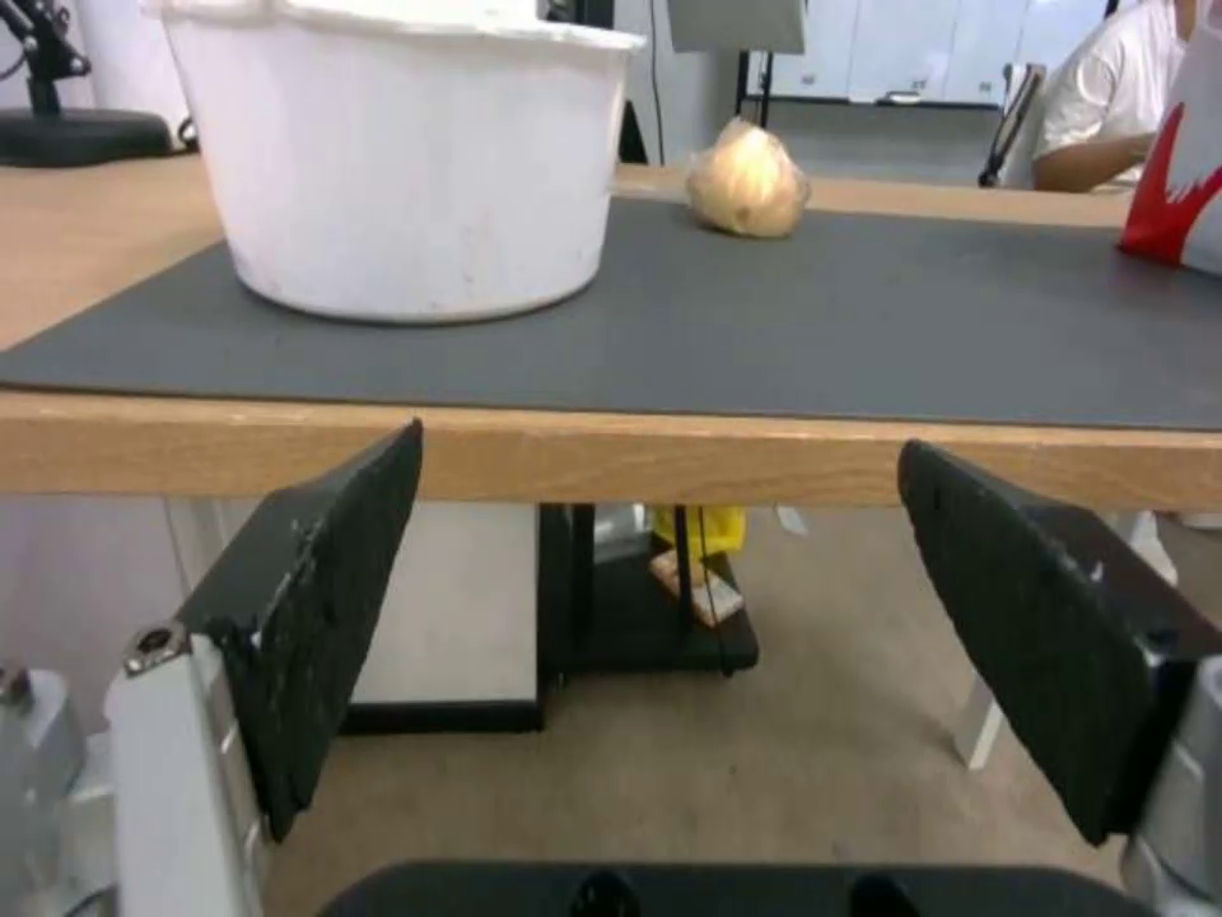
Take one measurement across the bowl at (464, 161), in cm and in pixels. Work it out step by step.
Real size ~ 19.1 cm
Edge pixels: (204, 161), (616, 161)
Size in the image = 616 - 204 = 412 px
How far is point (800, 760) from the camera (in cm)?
111.9
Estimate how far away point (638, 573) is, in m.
1.380
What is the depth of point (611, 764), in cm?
109.2
